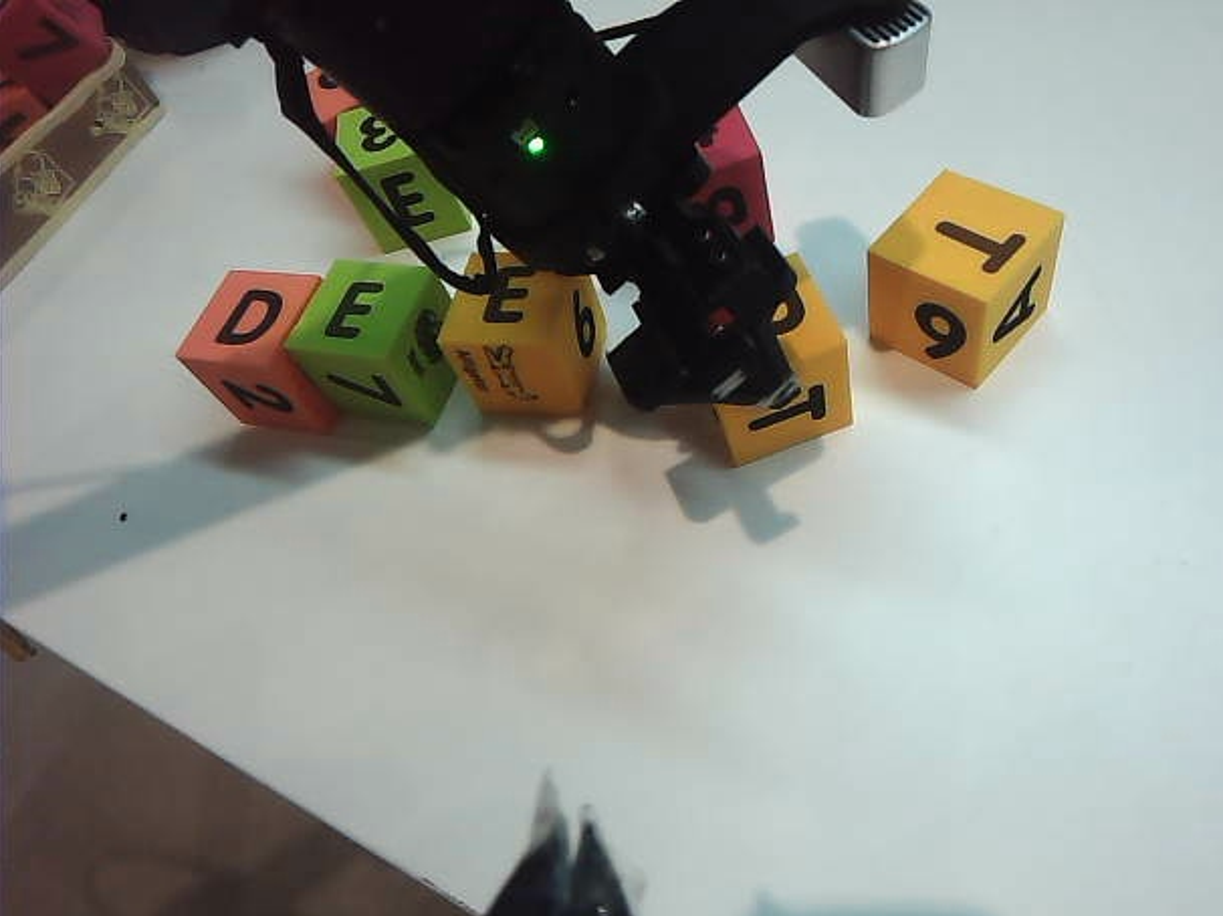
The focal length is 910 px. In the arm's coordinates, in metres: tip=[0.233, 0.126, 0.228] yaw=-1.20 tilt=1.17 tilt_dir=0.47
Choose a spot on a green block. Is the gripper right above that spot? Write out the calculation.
Green block: at (364, 341)
Going straight down, the gripper lands: below the image
Gap right in the image ≈ -0.151 m
Gap up in the image ≈ 0.235 m
Image right, in the arm's axes = (cos(yaw), sin(yaw)) = (cos(-1.20), sin(-1.20)) = (0.362, -0.932)
Image up, in the arm's axes = (-sin(yaw), cos(yaw)) = (0.932, 0.362)
Move = gap right · image right + gap up · image up = -0.151 · (0.362, -0.932) + 0.235 · (0.932, 0.362) = (0.164, 0.226) m
New position = tip + move = (0.233, 0.126) + (0.164, 0.226) = (0.397, 0.352) m
Length of the move = √(0.164² + 0.226²) = 0.279 m
Lined up (within 0.02 m)? 0.279 ≥ 0.02, so no
